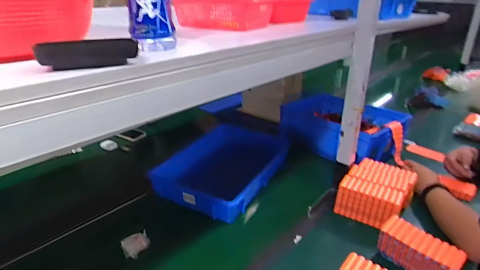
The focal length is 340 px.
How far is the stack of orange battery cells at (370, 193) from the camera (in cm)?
98.4
